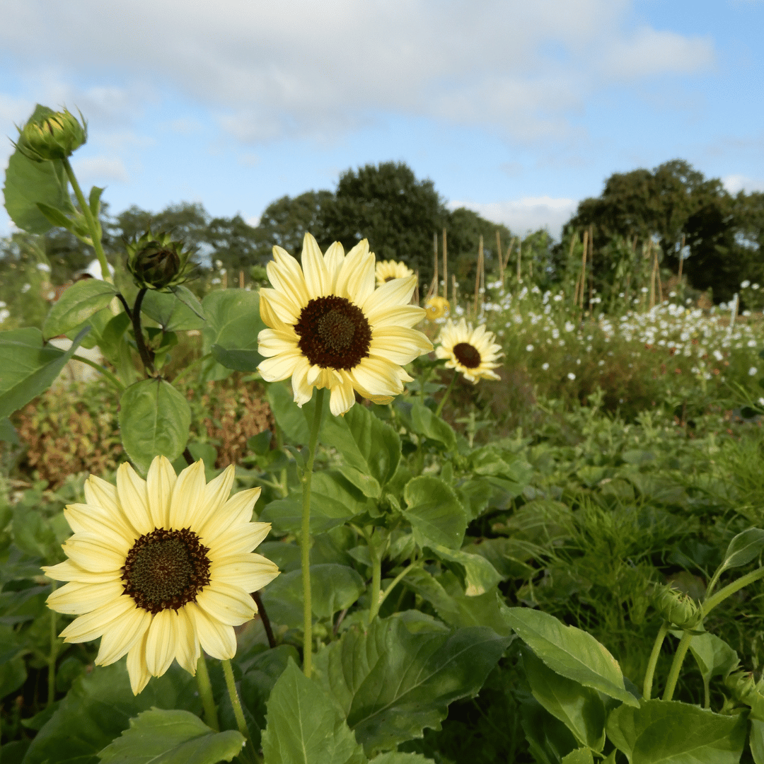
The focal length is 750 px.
Work out how far the pale yellow sunflower at (160,569) is from the dark brown flower center at (165,569). Report lengths in millimetres. No need to be exact.
Around 4 mm.
Work out how far the green leaf at (404,676) is from the surface at (63,317). Report lengths in millimetres. No need to be exact.
Around 354 mm.
Work out how far the surface at (157,484) is from the surface at (328,342). Report lengths in millimetres. No need to be exact.
Around 143 mm.
i need the depth for the dark brown flower center at (165,569)
Report lengths in millimetres. No need to be exact.
It's roughly 459 mm from the lens.
Estimate the camera's range to the green leaf at (404,676). Report lengths in millimetres. No need to be exact.
Maybe 569 mm.
What distance separates the pale yellow sunflower at (160,569) from the camera? Report lengths in millimetres. No need to be exact.
About 459 mm from the camera.
What's the range from the camera to the surface at (328,342)? Report lengths in millimetres. No need to be exact.
Approximately 506 mm.
Are the camera and the surface at (89,579) separated by more than 900 mm? Reply YES or NO.
NO
